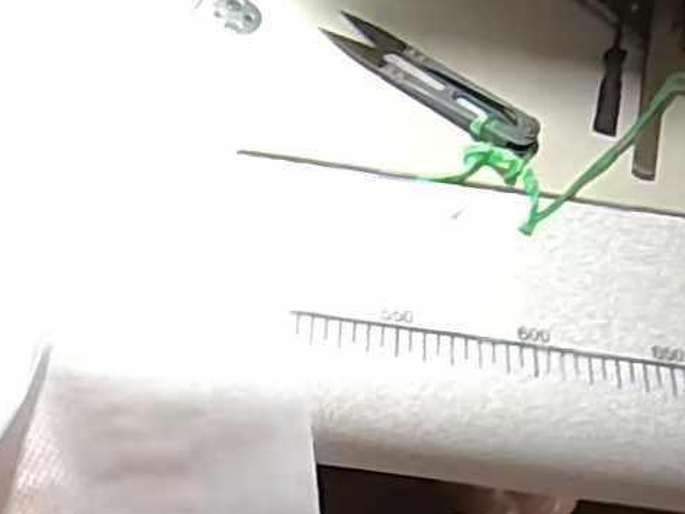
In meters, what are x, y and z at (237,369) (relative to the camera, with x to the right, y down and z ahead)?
(-0.036, 0.038, 0.295)

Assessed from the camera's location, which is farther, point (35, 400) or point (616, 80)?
point (616, 80)

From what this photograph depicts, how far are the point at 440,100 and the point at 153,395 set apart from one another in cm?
16.7

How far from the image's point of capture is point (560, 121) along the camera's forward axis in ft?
1.22

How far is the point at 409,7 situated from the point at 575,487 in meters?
0.21

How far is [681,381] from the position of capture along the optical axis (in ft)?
1.05

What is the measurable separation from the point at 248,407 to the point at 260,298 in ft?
0.13

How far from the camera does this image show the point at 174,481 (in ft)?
0.99

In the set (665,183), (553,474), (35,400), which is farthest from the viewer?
(665,183)

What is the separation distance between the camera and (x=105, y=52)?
32.4 centimetres

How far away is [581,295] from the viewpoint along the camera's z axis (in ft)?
1.09

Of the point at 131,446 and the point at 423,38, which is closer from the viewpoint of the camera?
the point at 131,446

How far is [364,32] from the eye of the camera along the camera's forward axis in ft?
1.25

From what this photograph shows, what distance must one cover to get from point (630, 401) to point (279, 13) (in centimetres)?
21.2

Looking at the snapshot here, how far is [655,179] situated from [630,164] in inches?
0.44

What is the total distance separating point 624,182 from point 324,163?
12.3 cm

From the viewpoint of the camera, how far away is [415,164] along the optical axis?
347 mm

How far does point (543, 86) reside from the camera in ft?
1.26

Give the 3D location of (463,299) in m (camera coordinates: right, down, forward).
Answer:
(0.044, 0.016, 0.320)

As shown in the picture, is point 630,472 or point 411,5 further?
point 411,5

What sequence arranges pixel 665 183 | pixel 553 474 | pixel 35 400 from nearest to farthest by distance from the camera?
pixel 35 400 < pixel 553 474 < pixel 665 183

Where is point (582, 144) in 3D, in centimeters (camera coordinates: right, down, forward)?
(9.8, -4.6, 36.5)

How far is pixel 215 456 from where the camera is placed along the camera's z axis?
11.83 inches
